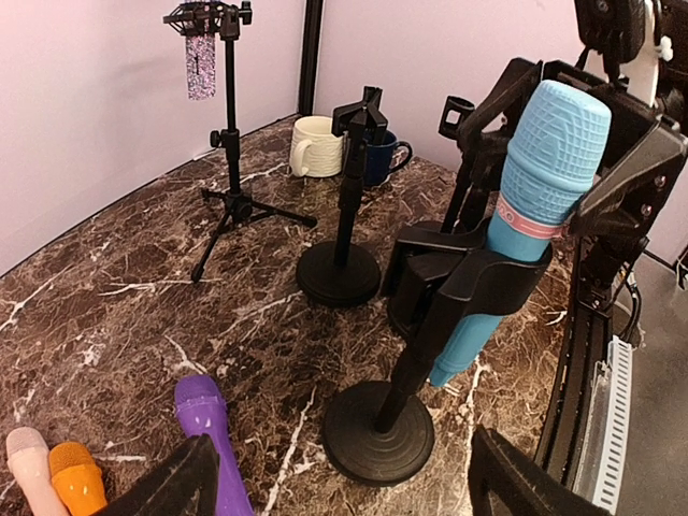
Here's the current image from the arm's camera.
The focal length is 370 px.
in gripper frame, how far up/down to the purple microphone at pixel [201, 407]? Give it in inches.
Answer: 5.7 in down
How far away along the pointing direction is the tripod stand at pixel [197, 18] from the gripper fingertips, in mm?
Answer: 358 mm
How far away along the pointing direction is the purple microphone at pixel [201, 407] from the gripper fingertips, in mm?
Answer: 145 mm
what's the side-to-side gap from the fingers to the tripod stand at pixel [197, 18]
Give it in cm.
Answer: 16.2 cm to the left
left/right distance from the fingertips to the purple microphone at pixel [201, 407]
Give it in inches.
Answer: 4.6 in to the left
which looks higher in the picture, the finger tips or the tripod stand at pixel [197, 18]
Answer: the tripod stand at pixel [197, 18]
